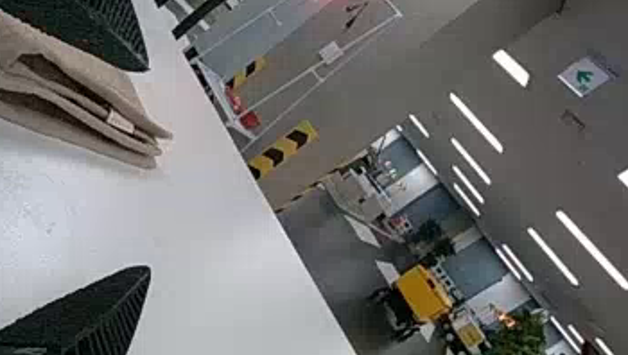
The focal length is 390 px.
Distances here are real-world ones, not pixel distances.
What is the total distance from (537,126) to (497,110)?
0.821 meters

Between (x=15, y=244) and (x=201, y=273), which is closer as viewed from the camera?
(x=15, y=244)

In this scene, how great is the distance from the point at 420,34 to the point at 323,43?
0.607 metres

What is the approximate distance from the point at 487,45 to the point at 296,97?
1.394m

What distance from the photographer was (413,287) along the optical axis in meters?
4.616

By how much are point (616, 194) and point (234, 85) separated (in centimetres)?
389.6

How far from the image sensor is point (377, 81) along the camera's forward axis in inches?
92.44

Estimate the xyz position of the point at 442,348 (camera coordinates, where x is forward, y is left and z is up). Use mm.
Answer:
(6953, -2246, -3008)

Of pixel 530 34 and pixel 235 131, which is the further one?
pixel 530 34

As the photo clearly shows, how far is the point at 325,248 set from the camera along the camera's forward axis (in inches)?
175.80

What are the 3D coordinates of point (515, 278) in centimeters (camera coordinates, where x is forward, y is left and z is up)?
(1154.2, -587.8, -295.3)

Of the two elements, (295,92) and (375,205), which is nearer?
(295,92)

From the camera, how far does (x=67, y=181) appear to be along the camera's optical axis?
274 mm

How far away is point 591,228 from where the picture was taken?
202.09 inches

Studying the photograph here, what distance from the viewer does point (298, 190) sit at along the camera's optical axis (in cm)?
307.4

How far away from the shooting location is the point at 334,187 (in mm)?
7214

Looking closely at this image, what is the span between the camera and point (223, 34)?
2828mm
